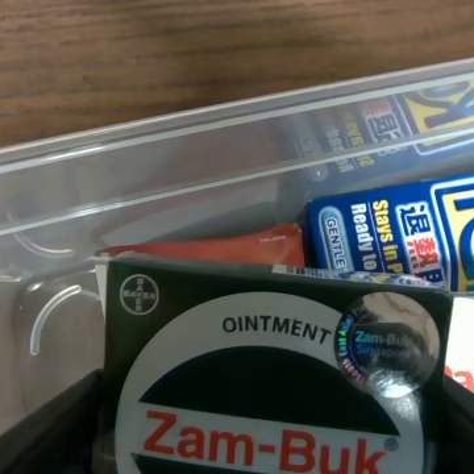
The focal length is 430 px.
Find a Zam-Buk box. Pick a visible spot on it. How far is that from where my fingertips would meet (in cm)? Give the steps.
Where the fingertips would meet: at (250, 389), depth ≈ 9.5 cm
Zam-Buk box: at (275, 361), depth ≈ 7.7 cm
Ahead = object depth - fingertip depth = 7.7 - 9.5 = -1.8 cm
Right of the fingertips ≈ 0.5 cm
Down from the fingertips ≈ -1.2 cm
Total distance = √(ahead² + right² + down²) = √((-1.8)² + 0.5² + (-1.2)²) = 2.2 cm
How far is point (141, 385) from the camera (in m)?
0.079
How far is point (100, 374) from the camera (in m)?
0.087
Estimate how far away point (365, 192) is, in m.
0.156
